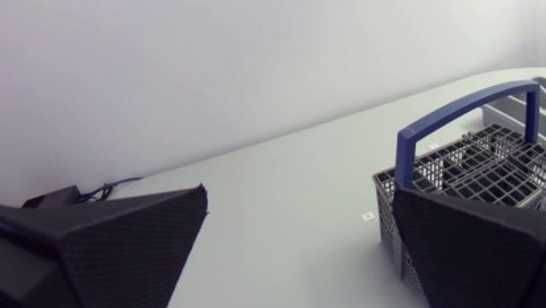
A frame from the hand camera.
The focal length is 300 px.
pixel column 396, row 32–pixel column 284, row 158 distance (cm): 46
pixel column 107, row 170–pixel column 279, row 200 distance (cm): 53
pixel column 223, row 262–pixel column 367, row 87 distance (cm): 59
